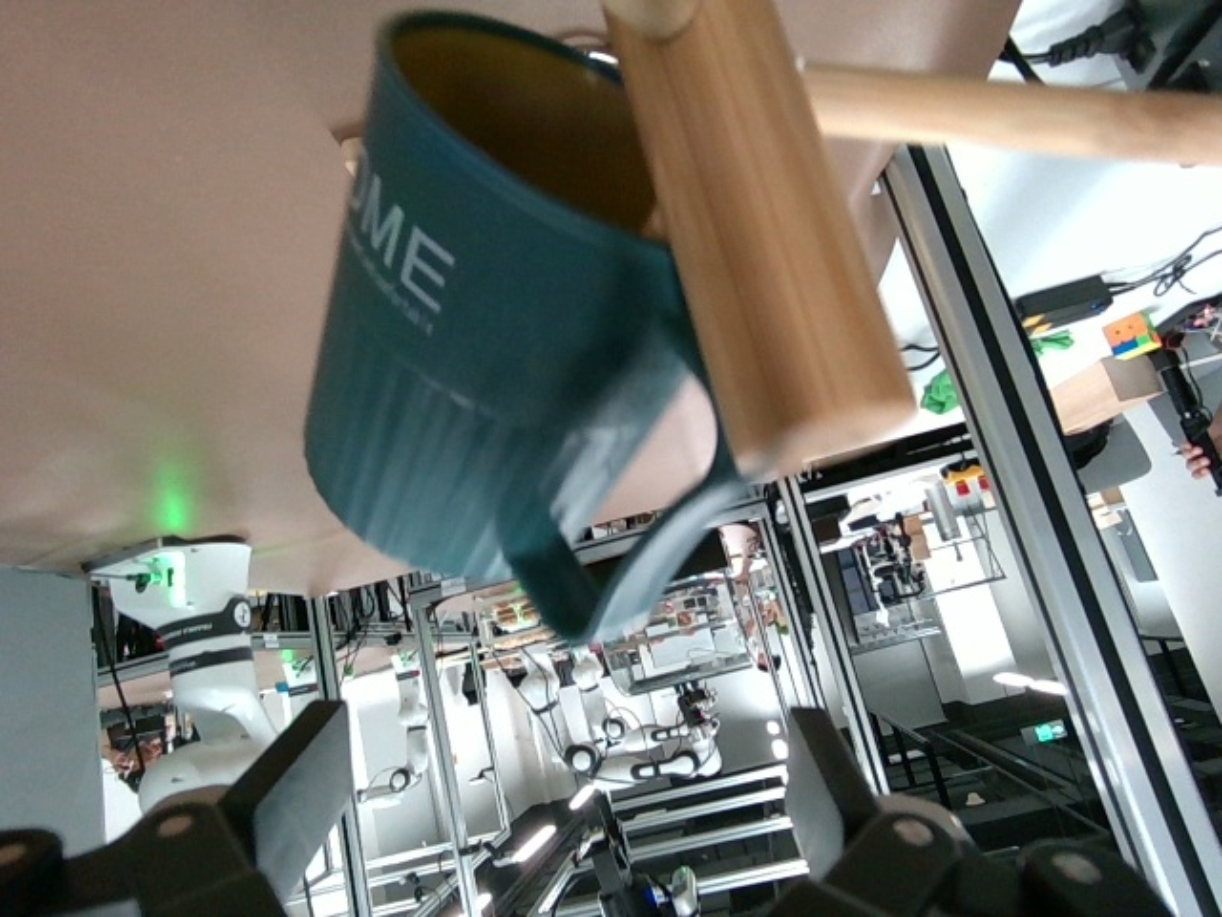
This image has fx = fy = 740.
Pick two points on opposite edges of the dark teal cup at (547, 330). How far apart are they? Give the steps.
True size ≈ 10.8 cm
Endpoints: (501, 577), (597, 64)
Size in the image = sqrt((597 - 501)^2 + (577 - 64)^2) = 522 px
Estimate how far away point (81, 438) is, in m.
0.69
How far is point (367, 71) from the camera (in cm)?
37.6
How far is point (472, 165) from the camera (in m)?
0.11
